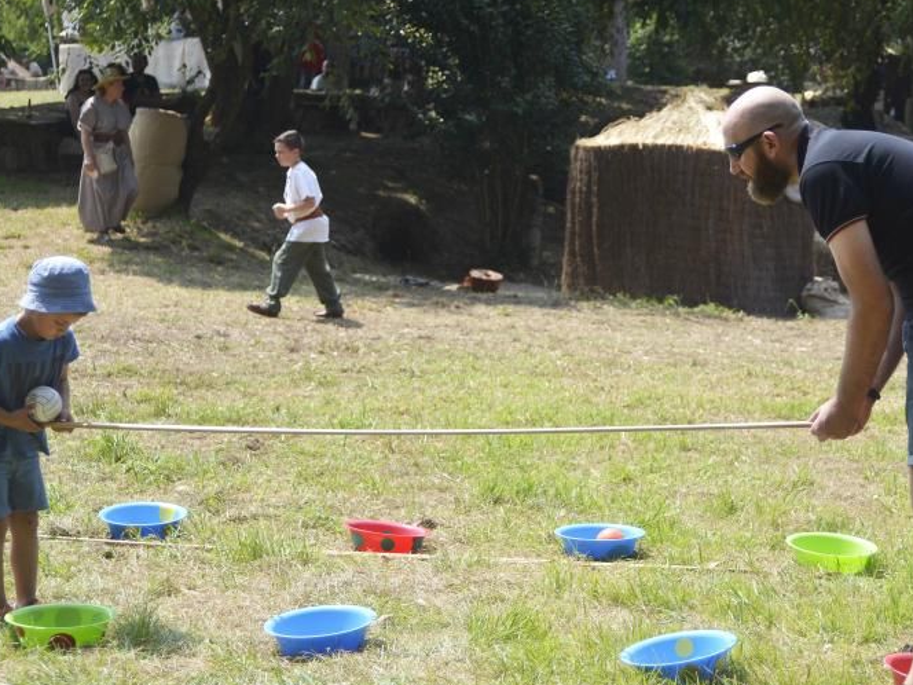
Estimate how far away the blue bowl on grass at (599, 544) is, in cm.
668.8
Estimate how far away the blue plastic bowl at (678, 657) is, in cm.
523.0
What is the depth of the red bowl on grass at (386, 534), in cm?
682.0
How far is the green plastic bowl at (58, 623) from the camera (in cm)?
536.3
